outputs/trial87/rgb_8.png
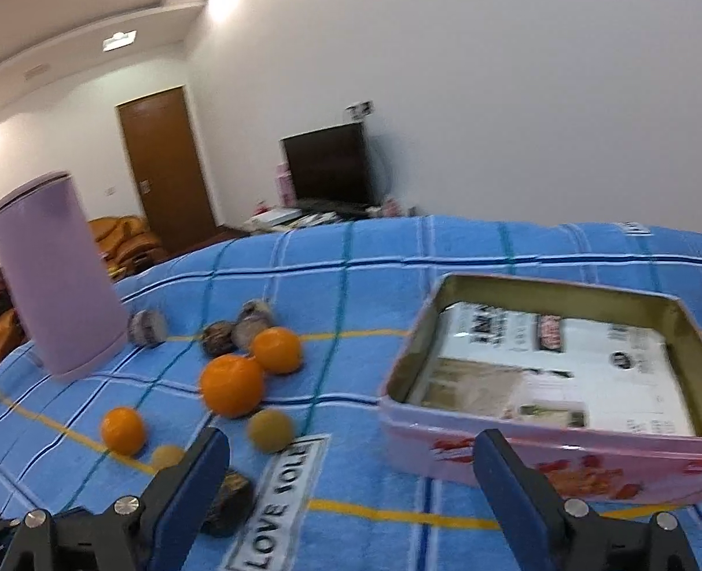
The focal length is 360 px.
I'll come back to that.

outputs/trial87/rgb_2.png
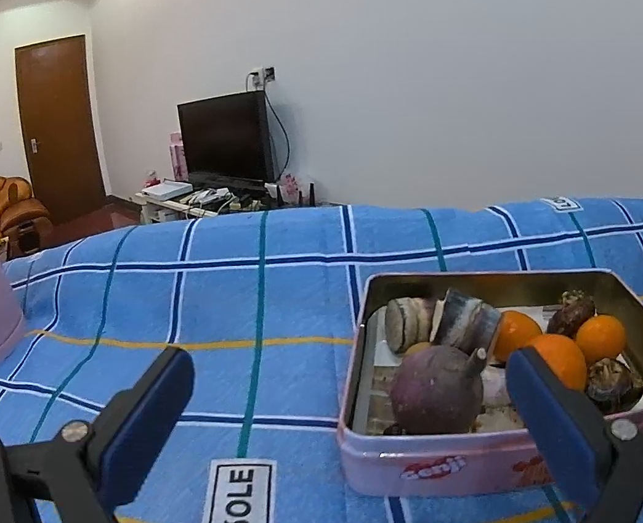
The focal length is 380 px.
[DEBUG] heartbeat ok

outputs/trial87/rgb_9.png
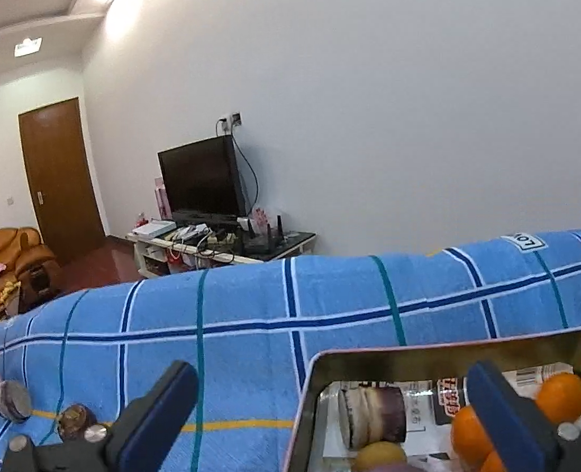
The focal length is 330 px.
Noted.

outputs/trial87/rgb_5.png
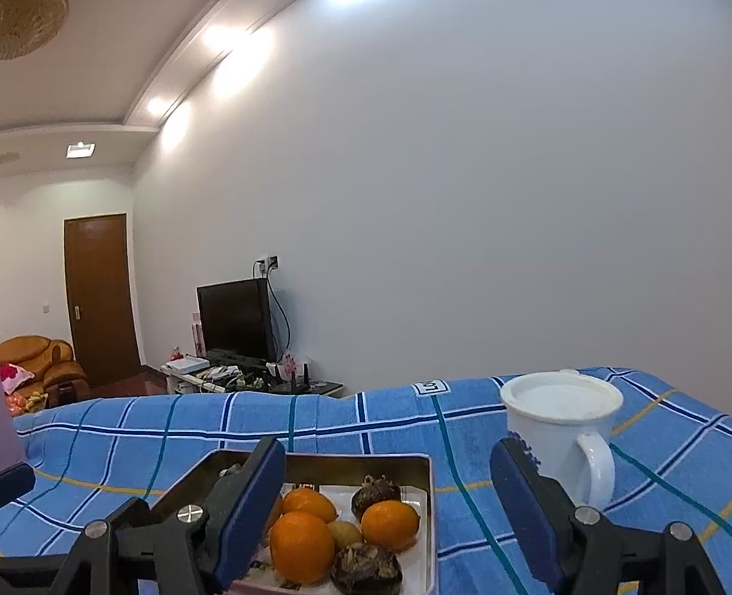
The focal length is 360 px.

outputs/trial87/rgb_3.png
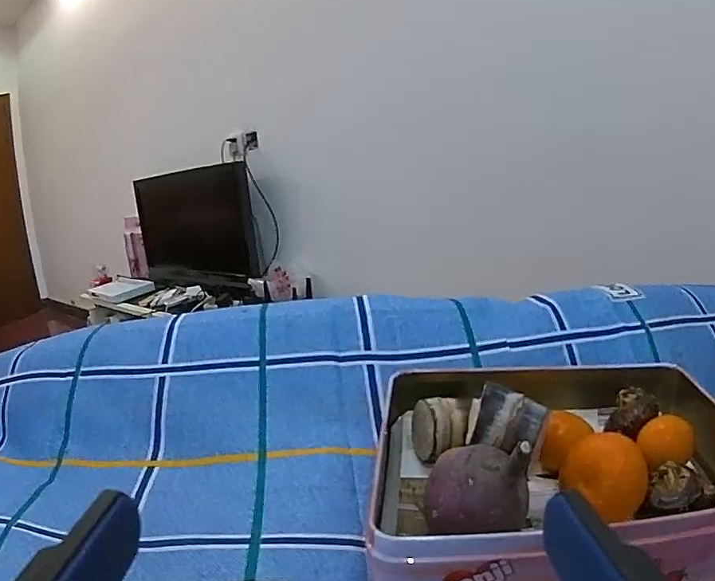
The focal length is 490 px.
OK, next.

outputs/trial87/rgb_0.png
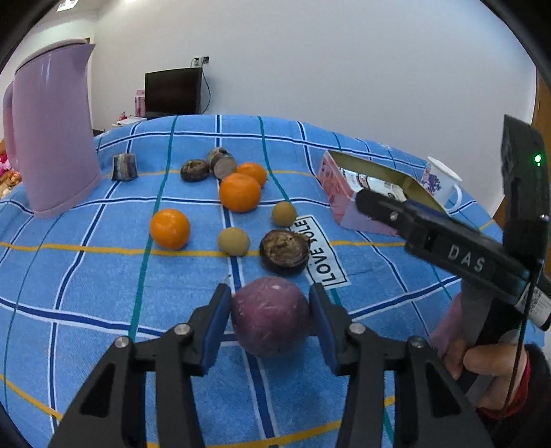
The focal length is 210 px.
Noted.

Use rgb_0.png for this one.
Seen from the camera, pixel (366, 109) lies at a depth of 1.03 m.
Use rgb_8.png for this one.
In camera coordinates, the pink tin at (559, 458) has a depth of 0.12 m.
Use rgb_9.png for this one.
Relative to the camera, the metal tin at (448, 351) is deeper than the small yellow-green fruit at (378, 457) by 0.04 m.
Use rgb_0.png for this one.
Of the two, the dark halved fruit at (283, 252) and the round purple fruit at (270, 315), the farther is the dark halved fruit.
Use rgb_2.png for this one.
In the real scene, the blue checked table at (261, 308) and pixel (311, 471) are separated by 0.16 m, point to point.
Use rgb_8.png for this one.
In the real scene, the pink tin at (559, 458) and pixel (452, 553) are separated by 0.06 m, point to point.
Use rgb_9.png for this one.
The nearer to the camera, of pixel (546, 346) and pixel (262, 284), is pixel (546, 346).
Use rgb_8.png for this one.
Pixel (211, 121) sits 3.53 m from the camera.
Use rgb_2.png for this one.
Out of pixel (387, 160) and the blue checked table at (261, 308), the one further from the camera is pixel (387, 160).
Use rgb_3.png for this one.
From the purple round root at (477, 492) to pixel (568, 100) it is 1.22 m.
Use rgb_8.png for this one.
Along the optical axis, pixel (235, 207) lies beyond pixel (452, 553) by 3.71 m.
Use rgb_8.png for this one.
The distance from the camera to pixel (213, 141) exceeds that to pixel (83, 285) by 3.36 m.
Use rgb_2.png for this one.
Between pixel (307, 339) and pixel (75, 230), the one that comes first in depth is pixel (307, 339).
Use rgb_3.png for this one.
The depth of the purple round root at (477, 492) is 0.19 m.
